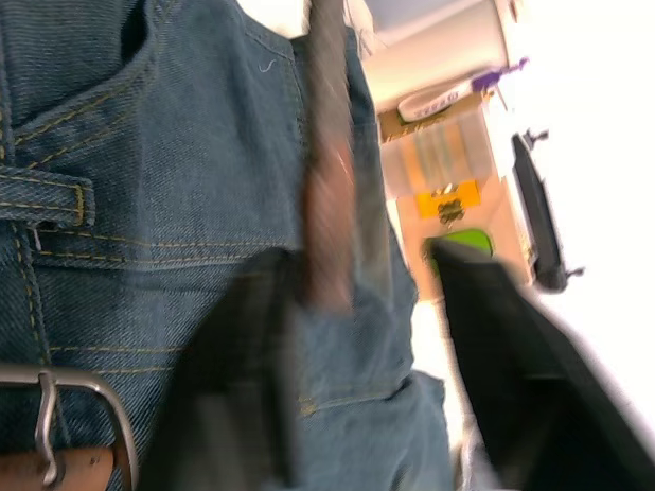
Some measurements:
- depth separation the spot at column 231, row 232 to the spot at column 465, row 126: 23 cm.
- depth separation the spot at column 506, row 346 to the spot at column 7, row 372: 2 cm.
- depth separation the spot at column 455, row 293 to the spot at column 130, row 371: 4 cm.
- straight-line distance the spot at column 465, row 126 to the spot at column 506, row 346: 39 cm.
